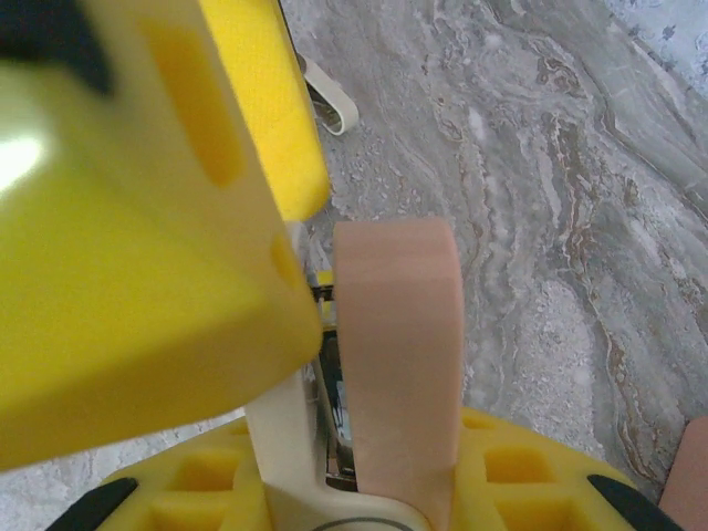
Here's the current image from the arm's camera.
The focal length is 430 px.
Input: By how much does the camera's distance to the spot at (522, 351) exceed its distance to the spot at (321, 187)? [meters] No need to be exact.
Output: 0.17 m
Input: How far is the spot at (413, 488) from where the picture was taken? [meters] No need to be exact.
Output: 0.06 m
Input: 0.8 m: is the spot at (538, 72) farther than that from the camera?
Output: no
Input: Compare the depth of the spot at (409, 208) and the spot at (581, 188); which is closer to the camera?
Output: the spot at (409, 208)
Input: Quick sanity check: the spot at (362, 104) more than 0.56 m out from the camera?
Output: no
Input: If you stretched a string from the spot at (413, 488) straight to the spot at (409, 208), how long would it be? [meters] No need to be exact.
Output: 0.24 m
